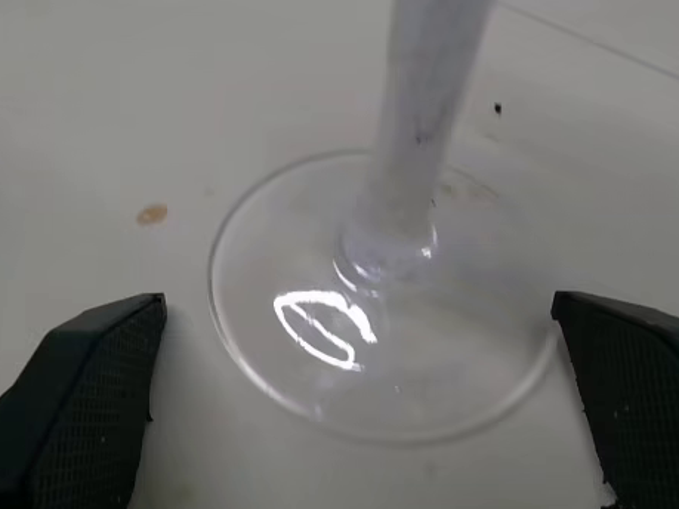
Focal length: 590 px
Q1. What's the camera's distance to the surface at <196, 366>? Answer in cm. Answer in JSON.
A1. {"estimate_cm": 10.1}

Q2. depth check: the surface at <142, 426> vs the surface at <454, 289>, which is farther
Answer in JSON.
A2. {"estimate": "surface at <454, 289>"}

Q3. Is distance camera to the surface at <79, 335> smaller than 12 cm? Answer in JSON.
A3. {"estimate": true}

Q4. Roughly how far is the surface at <49, 338> from the surface at <196, 366> in the actual scene? Answer in cm. Answer in JSON.
A4. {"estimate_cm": 3.3}

Q5. Estimate how far the surface at <79, 335> lies from the surface at <157, 490> in the physical scene. Answer in cm. Answer in JSON.
A5. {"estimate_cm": 3.1}

Q6. which of the surface at <49, 338> and the surface at <166, 391> does the camera see from farther away
Answer in JSON.
A6. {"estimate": "surface at <166, 391>"}

Q7. Depth to the surface at <157, 490>, please. Answer in cm. Answer in JSON.
A7. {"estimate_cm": 8.8}

